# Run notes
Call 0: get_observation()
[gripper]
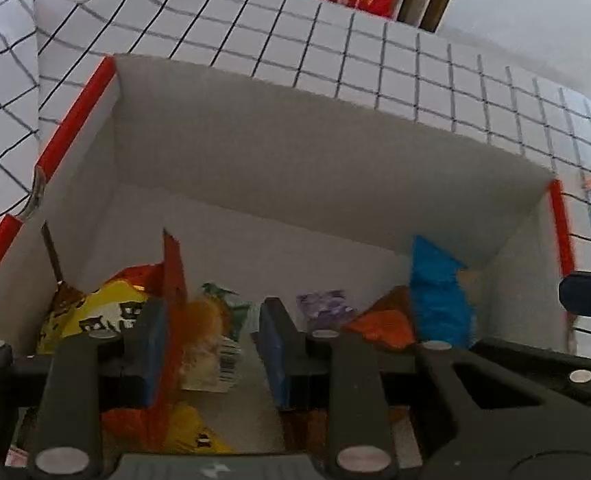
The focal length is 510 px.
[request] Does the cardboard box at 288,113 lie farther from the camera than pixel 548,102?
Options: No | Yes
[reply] No
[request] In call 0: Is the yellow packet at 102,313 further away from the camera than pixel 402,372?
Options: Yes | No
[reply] Yes
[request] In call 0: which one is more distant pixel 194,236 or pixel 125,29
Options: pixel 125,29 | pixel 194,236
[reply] pixel 125,29
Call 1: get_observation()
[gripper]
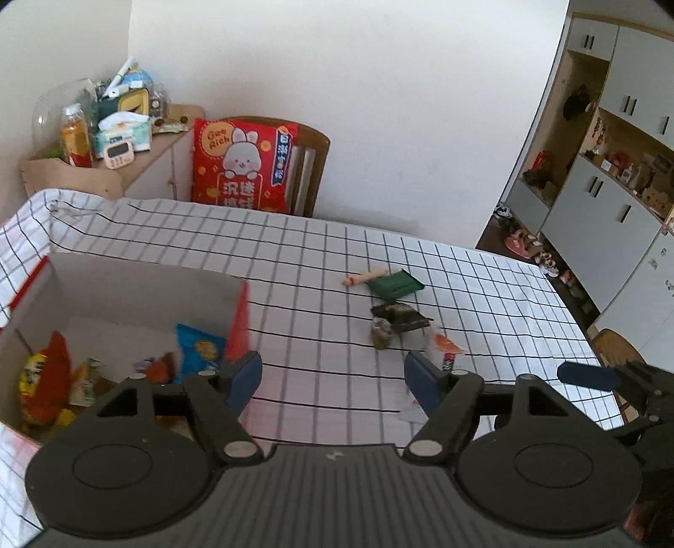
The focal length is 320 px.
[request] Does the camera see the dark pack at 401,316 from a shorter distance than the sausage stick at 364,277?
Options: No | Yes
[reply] Yes
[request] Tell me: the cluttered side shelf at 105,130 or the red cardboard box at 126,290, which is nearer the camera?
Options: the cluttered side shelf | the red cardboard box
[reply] the red cardboard box
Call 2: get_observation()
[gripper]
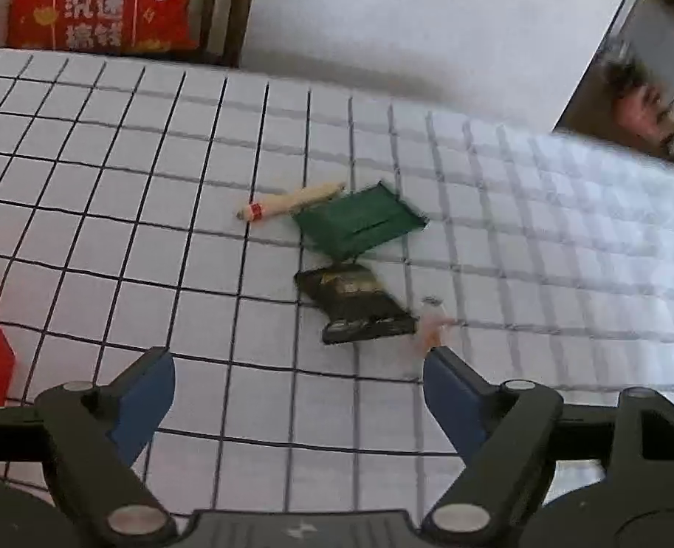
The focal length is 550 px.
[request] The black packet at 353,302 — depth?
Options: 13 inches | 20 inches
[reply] 13 inches
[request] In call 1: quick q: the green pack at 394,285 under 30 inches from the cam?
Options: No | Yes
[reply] Yes
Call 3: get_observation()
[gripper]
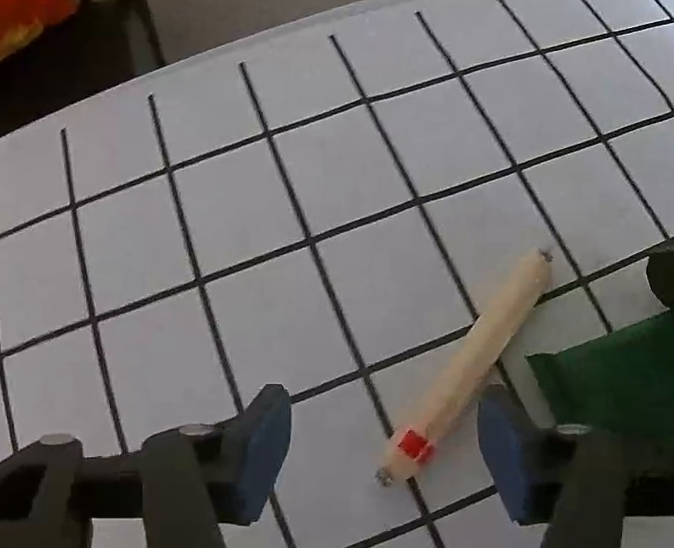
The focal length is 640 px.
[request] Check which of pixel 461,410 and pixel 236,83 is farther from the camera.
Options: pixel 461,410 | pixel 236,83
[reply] pixel 236,83
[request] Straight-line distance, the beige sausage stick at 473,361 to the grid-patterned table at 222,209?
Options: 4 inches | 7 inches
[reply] 4 inches
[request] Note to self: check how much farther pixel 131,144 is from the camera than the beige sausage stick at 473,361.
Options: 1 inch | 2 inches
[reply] 2 inches
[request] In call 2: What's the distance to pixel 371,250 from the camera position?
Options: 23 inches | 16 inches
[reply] 16 inches
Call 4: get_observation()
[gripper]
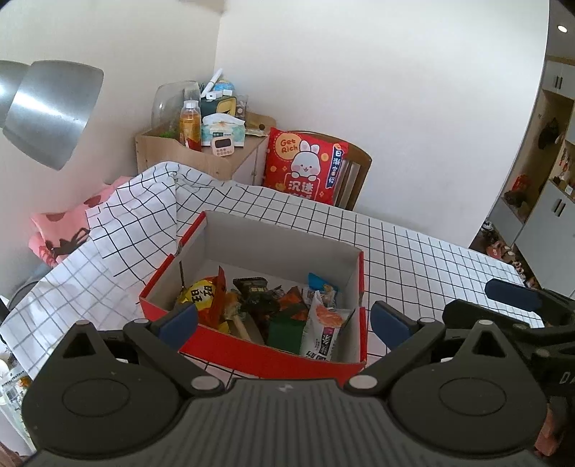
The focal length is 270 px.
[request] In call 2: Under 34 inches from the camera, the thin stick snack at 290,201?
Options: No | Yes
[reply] Yes
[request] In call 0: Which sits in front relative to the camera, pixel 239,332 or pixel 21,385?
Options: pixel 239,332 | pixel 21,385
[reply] pixel 21,385
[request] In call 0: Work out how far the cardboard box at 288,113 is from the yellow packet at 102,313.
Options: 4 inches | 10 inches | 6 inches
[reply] 6 inches
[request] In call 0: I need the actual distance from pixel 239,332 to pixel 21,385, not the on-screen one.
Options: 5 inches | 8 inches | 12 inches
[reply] 8 inches
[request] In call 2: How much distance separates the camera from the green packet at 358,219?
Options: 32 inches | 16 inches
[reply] 16 inches
